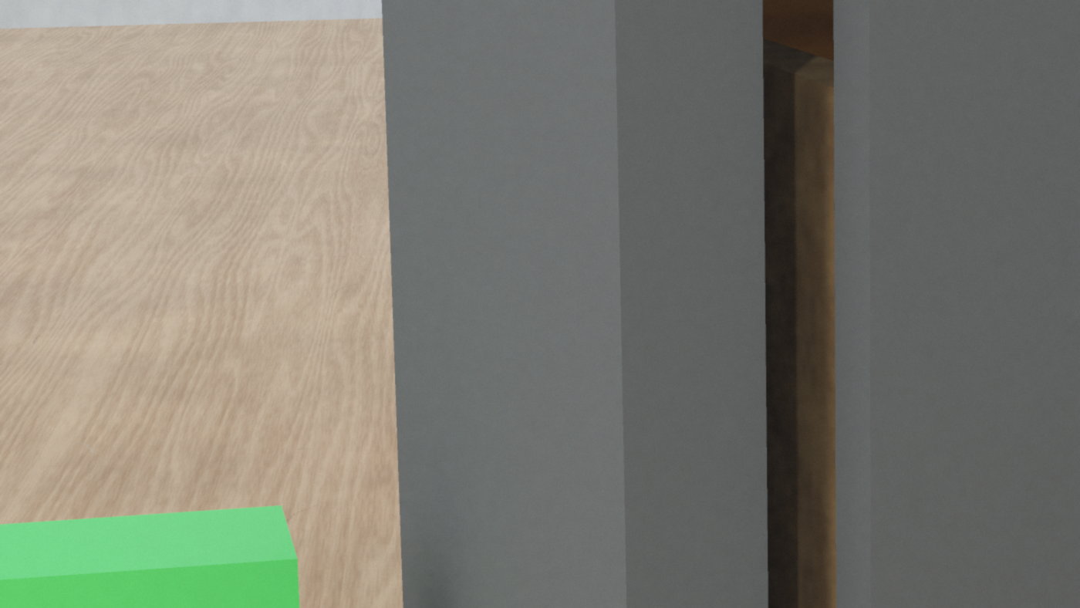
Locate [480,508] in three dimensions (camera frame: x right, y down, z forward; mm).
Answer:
(-8, 28, 382)

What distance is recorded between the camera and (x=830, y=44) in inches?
18.00

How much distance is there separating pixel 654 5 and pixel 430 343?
146mm

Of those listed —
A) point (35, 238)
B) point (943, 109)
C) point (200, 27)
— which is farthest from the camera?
point (200, 27)

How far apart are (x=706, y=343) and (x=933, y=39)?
40mm

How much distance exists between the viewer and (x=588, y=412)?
304 mm

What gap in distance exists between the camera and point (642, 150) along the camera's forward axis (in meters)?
0.283

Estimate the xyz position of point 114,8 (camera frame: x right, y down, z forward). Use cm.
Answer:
(-67.6, -46.9, 438.0)

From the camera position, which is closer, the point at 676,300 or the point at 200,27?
the point at 676,300

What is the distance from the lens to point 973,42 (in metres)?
0.275

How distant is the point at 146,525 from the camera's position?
0.412m

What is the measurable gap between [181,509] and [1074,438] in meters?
0.321

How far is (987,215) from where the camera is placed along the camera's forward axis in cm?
27.9

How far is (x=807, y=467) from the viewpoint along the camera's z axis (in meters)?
0.311

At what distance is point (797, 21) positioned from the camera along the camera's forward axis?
455 mm

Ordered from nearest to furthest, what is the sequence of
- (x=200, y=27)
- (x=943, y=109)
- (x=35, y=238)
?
(x=943, y=109), (x=35, y=238), (x=200, y=27)

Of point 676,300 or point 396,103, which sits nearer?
point 676,300

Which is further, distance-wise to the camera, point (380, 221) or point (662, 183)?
point (380, 221)

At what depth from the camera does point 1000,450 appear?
284 millimetres

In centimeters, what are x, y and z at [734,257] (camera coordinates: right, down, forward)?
(2.0, -0.5, 28.7)

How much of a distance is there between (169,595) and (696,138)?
0.139 m

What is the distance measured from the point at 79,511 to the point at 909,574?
0.323 meters

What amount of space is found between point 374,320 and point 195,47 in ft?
2.746
